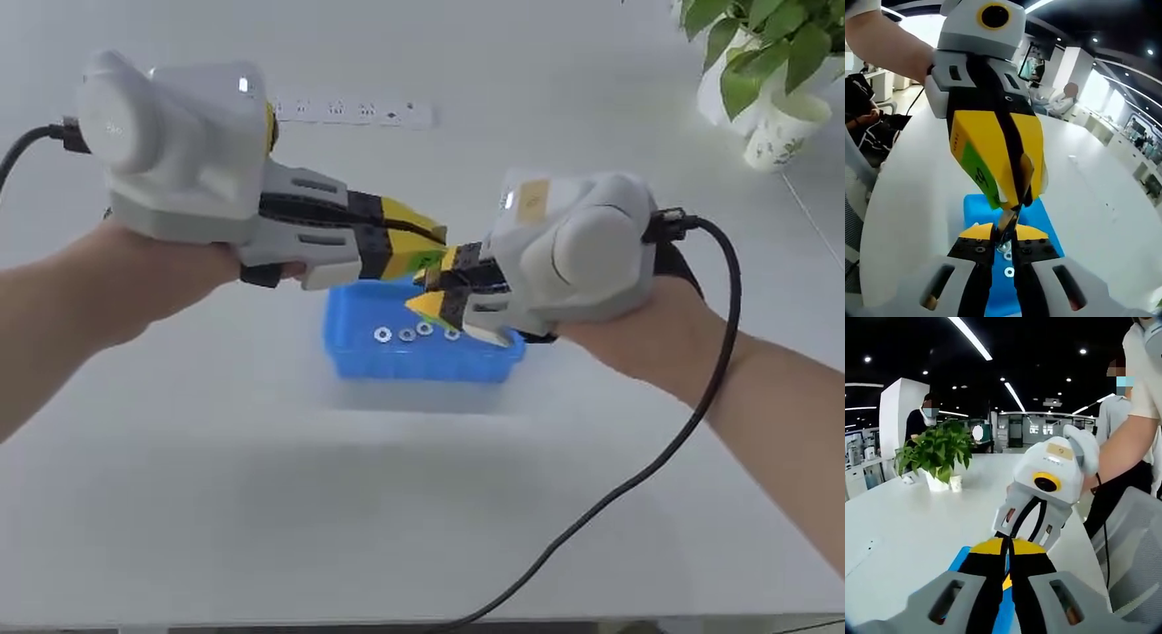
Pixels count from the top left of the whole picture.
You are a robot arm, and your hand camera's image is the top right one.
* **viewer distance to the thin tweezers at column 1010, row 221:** 7.6 cm
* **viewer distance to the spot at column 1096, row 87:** 355.9 cm
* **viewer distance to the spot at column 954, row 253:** 6.4 cm
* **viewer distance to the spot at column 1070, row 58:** 298.8 cm
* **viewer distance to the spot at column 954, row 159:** 30.6 cm
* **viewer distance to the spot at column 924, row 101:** 241.5 cm
